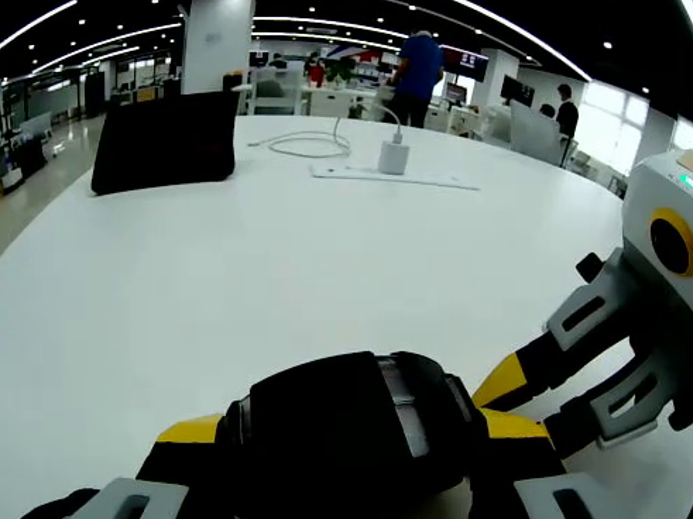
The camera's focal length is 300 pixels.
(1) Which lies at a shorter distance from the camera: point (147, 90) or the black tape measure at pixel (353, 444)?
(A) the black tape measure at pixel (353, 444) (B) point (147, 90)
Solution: (A)
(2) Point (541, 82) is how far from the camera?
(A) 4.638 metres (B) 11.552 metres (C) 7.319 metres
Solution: (A)
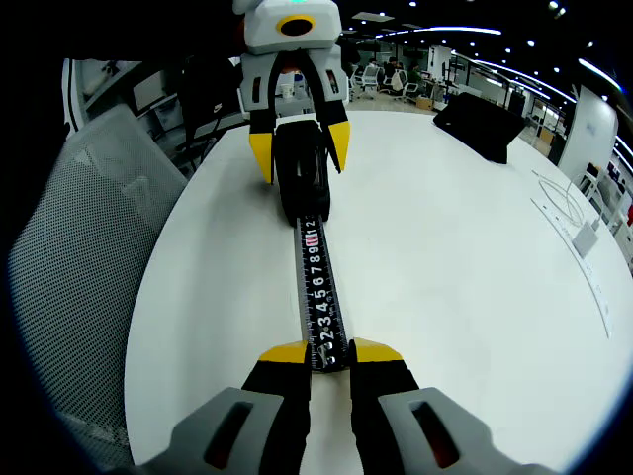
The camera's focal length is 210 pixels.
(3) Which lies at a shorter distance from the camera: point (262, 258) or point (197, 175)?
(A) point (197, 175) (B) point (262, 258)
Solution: (B)
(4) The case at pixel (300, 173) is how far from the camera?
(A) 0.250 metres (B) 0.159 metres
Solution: (B)
